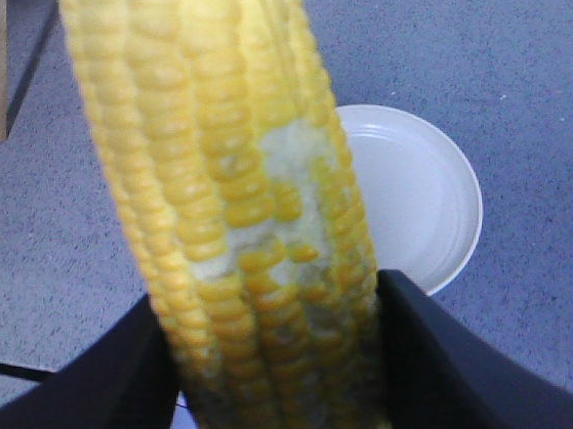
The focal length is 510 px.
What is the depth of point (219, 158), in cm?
8.3
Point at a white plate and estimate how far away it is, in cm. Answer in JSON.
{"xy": [418, 183], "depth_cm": 47.0}
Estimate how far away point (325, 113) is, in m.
0.093
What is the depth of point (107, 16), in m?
0.078
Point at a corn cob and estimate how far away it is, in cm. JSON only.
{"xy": [224, 156], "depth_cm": 8.3}
